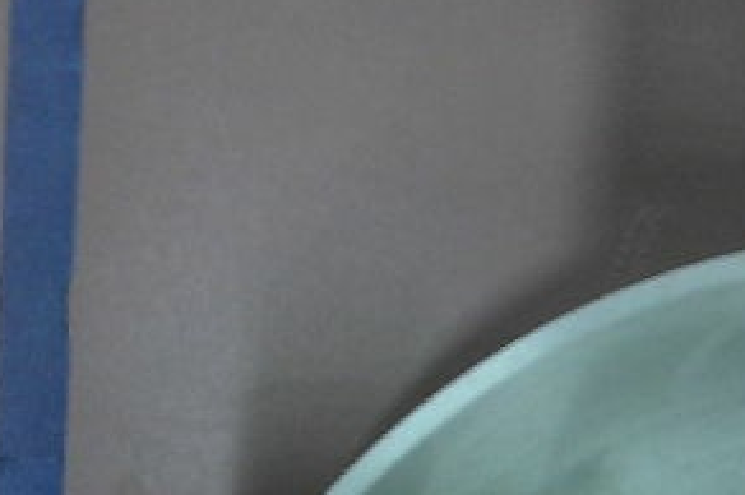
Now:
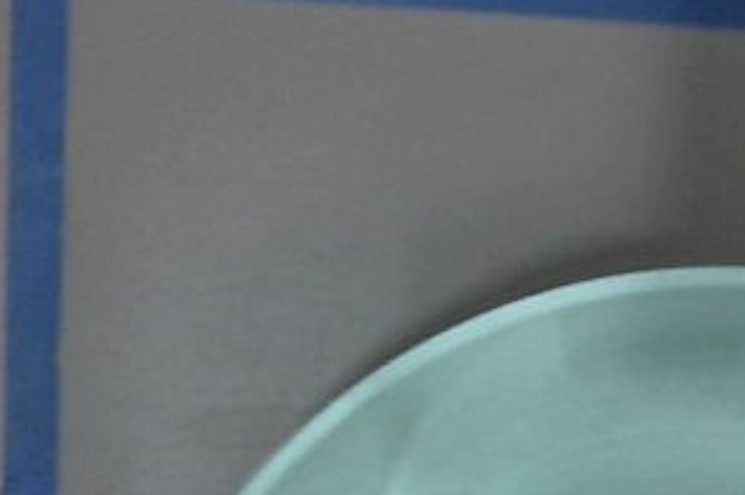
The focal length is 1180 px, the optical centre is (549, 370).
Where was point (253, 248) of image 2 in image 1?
[327, 177]
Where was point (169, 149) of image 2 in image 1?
[222, 42]
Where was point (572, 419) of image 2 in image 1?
[728, 413]
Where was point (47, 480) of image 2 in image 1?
[50, 465]
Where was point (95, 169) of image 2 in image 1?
[124, 64]
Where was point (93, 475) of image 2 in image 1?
[109, 460]
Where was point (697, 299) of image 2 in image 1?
out of view
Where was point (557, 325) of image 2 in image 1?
[736, 294]
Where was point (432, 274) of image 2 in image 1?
[554, 220]
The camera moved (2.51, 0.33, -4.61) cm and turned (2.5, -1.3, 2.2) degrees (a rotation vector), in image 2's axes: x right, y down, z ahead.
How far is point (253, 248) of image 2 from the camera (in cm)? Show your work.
In image 1: (327, 177)
Lens distortion: small
Without the rotation = (327, 177) rotated by (-2.5, 1.3, -2.2) degrees = (350, 238)
Disparity in x = 350 - 253 = 97 px
Pixels from centre = 350 - 549 = -199 px
Depth = (focal length × move right - pixels from centre × move ahead) / disparity = (1180 × 2.51 - (-199) × (-4.61)) / 97 = (2961.8 - 917.39) / 97 = 2044.41 / 97 = 21.1 cm
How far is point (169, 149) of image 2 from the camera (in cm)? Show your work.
In image 1: (222, 42)
Lens distortion: small
Without the rotation = (222, 42) rotated by (-2.5, 1.3, -2.2) degrees = (243, 111)
Disparity in x = 243 - 169 = 74 px
Pixels from centre = 243 - 549 = -306 px
Depth = (focal length × move right - pixels from centre × move ahead) / disparity = (1180 × 2.51 - (-306) × (-4.61)) / 74 = (2961.8 - 1410.66) / 74 = 1551.14 / 74 = 21.0 cm
